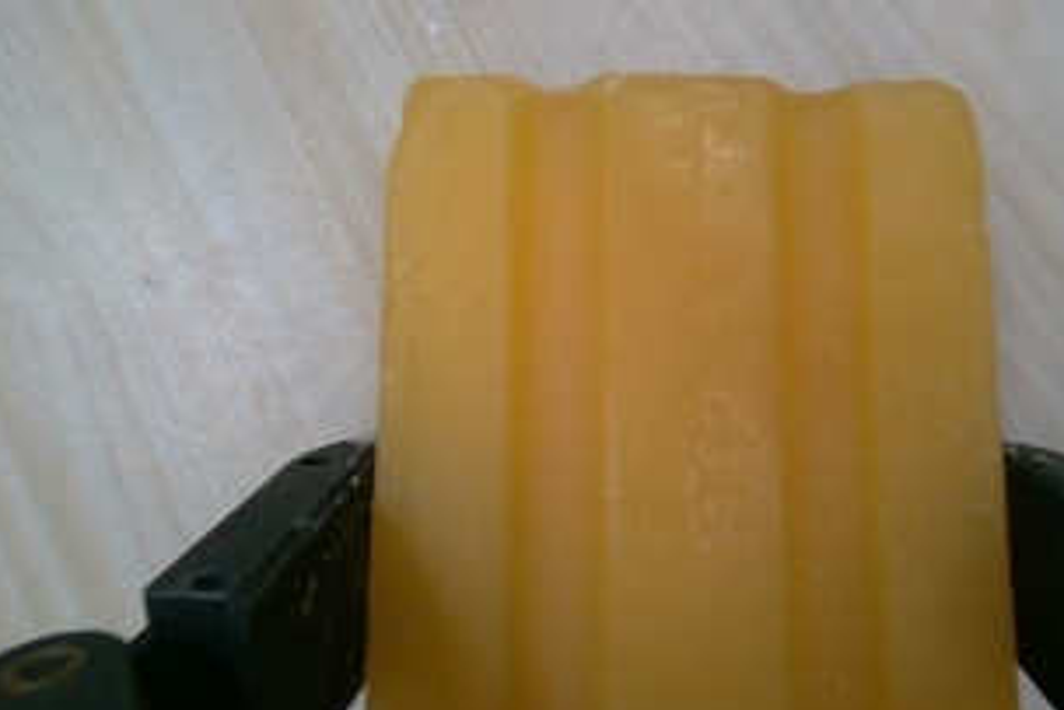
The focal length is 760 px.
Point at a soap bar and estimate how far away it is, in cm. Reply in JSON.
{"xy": [694, 473], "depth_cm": 7.4}
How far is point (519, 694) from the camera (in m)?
0.073
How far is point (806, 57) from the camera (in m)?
0.122
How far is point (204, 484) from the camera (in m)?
0.113
